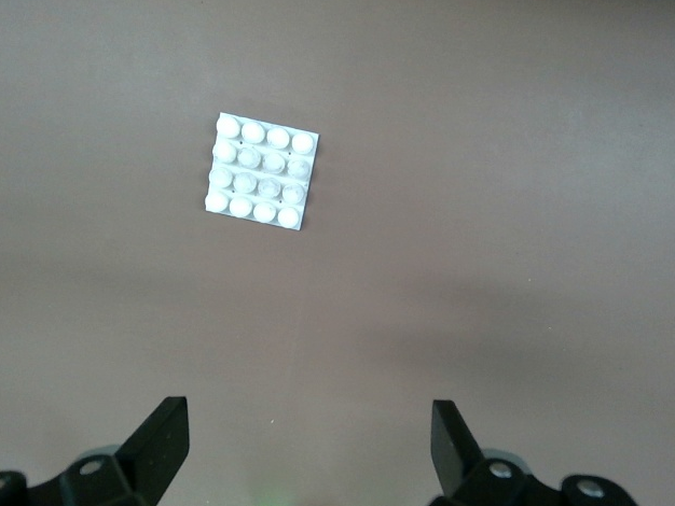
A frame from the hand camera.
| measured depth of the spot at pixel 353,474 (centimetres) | 64.4 |
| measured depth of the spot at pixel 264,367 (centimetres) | 60.8 |
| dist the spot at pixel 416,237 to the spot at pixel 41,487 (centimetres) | 50.1 |
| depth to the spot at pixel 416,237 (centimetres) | 56.4 |
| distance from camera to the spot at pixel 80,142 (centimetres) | 54.5 |
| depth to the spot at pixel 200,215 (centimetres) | 56.4 |
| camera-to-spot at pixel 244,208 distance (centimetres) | 55.0 |
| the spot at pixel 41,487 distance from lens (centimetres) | 10.4 |
